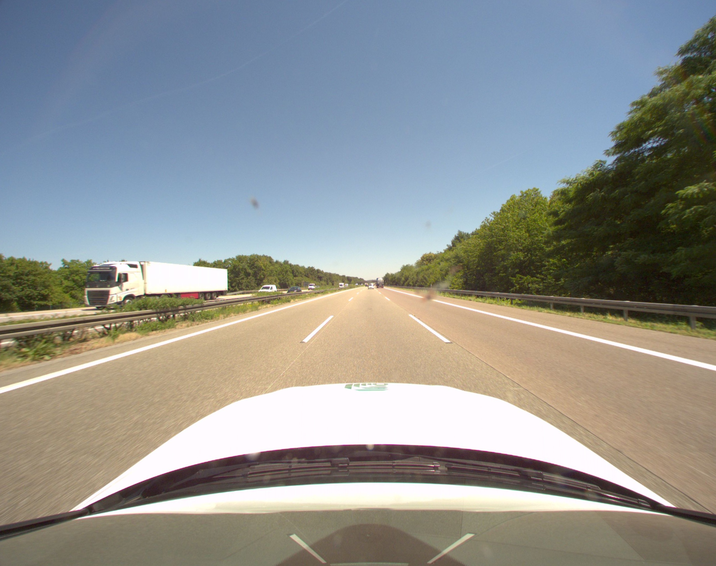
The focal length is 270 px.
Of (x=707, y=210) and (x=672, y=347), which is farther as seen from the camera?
(x=707, y=210)

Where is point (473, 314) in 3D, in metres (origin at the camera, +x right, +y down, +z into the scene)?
(5.16, 1.52, 12.54)

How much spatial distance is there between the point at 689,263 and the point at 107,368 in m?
18.6

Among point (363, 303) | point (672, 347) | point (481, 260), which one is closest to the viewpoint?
point (672, 347)

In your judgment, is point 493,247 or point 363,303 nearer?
point 363,303

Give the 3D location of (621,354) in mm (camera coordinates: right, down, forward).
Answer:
(5196, 1457, 5390)

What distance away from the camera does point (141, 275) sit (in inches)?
913

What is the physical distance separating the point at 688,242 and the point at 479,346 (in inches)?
533

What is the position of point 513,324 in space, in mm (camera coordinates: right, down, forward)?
(5269, 1477, 9363)

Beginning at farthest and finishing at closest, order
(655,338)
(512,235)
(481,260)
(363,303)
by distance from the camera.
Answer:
1. (481,260)
2. (512,235)
3. (363,303)
4. (655,338)

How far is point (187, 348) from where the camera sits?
6.68 meters

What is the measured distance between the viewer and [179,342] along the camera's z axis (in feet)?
23.8

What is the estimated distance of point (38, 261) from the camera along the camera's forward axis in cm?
4954

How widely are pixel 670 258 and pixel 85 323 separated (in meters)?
20.4

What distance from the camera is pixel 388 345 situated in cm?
650

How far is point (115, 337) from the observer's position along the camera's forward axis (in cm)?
790

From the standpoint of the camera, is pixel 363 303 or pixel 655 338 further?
pixel 363 303

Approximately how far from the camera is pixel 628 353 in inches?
216

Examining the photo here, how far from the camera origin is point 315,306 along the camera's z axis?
61.1 ft

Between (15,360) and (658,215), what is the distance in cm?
2299

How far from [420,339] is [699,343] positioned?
21.0ft

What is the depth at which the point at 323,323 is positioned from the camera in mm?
10431

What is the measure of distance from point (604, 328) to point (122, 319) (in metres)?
15.4
